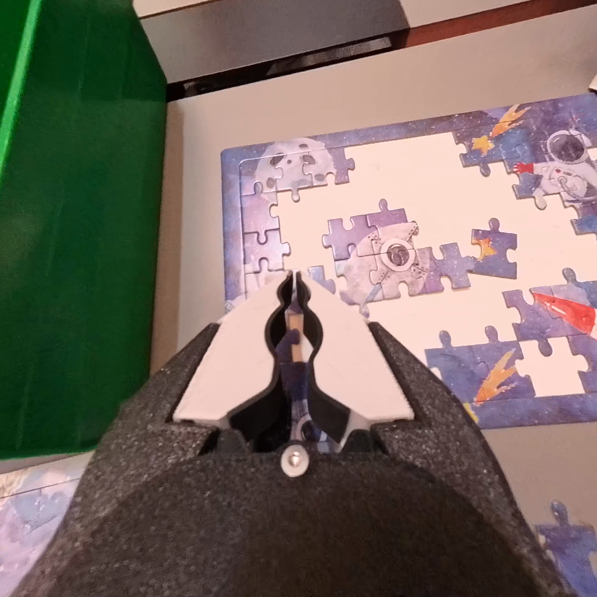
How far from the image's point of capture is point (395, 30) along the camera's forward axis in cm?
21.5

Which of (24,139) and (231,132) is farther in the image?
(231,132)

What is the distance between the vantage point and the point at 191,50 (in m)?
0.232

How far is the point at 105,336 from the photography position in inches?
5.02

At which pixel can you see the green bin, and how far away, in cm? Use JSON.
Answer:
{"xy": [77, 226], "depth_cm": 11.4}

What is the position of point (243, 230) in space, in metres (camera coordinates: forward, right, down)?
(0.184, -0.041, -0.050)

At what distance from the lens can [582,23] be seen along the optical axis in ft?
0.656

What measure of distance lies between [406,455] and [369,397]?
0.016 metres

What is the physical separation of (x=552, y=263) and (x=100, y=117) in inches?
10.97

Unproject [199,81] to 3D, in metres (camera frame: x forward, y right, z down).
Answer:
(0.227, -0.089, -0.196)

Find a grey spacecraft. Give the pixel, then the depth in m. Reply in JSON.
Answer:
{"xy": [394, 255], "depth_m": 0.169}

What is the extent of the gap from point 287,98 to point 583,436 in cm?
30.2

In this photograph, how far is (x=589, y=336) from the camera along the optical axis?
14.7 centimetres

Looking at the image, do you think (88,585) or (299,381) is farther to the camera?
(299,381)

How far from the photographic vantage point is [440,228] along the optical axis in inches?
6.74

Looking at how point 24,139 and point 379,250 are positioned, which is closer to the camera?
point 24,139

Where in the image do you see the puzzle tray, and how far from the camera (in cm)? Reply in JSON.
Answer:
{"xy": [231, 226], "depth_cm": 18.6}

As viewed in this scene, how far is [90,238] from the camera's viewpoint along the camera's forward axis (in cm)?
12.1

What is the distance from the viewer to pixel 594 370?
143 mm

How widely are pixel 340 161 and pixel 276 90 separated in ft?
0.299

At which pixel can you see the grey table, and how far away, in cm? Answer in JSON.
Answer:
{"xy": [200, 122], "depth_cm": 21.1}
